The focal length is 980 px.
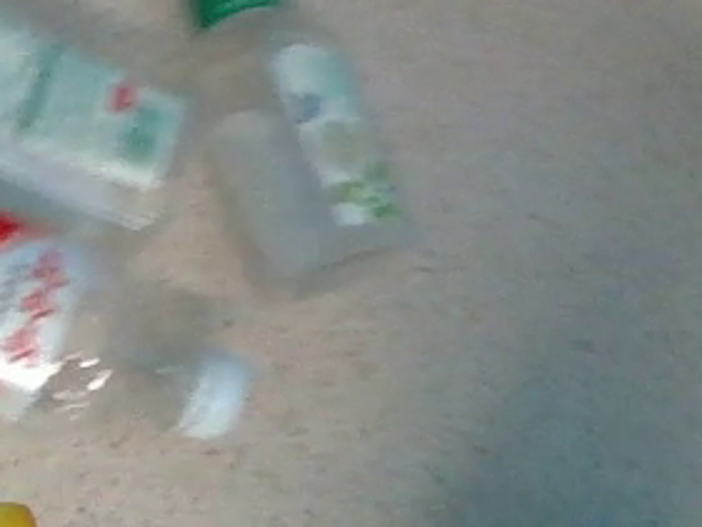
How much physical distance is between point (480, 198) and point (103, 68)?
0.726 ft

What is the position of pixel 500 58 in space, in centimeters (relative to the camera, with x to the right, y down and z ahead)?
(8.3, -11.3, 52.4)

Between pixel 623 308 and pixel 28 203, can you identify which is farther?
pixel 623 308

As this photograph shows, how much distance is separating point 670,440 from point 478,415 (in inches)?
5.39

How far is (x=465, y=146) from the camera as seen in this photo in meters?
0.497

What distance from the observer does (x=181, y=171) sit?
0.409 meters

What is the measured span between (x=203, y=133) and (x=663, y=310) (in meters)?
0.289

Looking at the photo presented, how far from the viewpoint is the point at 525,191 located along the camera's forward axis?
0.512 metres

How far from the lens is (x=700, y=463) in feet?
1.769

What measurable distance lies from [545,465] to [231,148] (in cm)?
21.9

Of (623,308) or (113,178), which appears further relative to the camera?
(623,308)

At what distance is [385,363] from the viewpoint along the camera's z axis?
442 mm

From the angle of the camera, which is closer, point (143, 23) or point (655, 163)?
point (143, 23)

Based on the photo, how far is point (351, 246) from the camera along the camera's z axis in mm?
370

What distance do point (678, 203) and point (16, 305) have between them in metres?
0.411

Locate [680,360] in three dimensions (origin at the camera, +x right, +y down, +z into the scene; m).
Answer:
(0.190, 0.056, 0.549)

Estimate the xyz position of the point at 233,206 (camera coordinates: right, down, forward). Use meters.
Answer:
(-0.048, -0.025, 0.414)

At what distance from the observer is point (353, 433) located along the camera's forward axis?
0.426m

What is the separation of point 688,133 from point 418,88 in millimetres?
214

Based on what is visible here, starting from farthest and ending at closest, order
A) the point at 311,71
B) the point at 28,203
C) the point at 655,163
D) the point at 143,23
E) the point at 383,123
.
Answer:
1. the point at 655,163
2. the point at 383,123
3. the point at 143,23
4. the point at 311,71
5. the point at 28,203

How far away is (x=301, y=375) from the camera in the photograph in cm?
41.8

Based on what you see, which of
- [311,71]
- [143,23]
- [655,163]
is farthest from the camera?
[655,163]

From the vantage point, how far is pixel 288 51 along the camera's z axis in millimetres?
380
